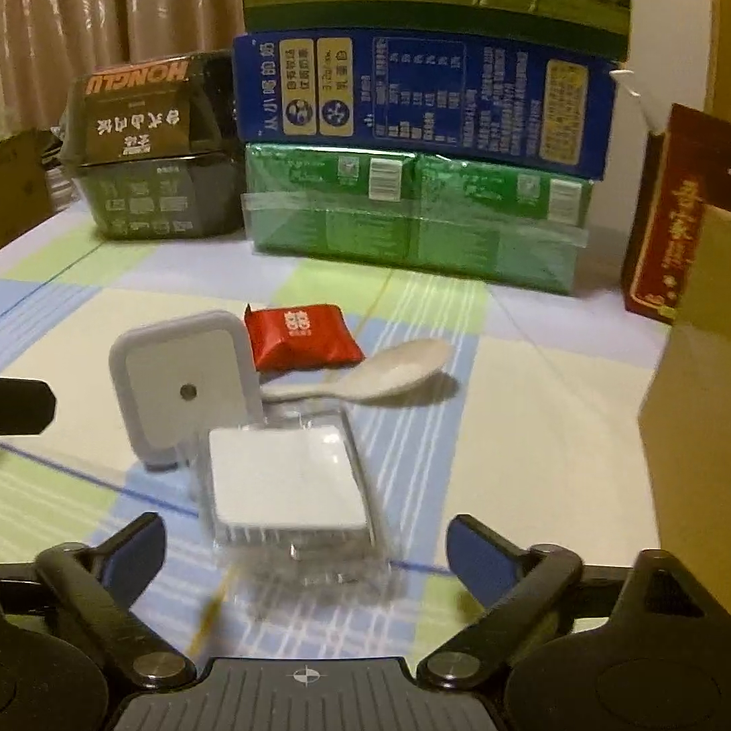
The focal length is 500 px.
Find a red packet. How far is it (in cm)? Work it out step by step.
Pixel: (301, 336)
Endpoints: (302, 306), (305, 370)
Size in the image = √((305 − 302)² + (370 − 306)²) = 64 px
Physical size ≈ 3.8 cm
Distance = focal length × physical size ÷ size in the image = 500 × 3.8 ÷ 64 = 29.7 cm
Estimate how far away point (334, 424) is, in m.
0.214
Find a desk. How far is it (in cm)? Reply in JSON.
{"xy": [542, 447], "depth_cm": 23.3}
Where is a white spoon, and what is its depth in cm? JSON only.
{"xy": [368, 380], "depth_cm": 26.7}
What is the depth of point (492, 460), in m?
0.229
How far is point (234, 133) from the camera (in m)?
0.377
